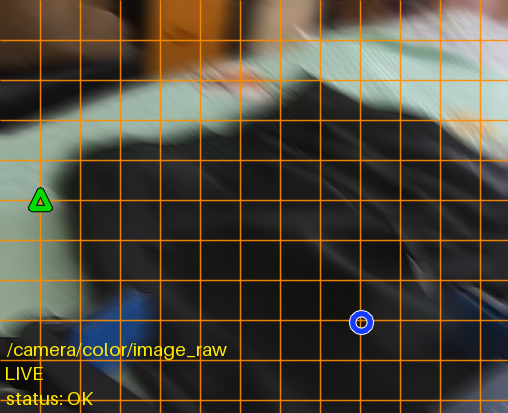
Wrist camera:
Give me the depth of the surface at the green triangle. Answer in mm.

373

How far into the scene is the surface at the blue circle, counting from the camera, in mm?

297

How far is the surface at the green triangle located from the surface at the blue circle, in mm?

266

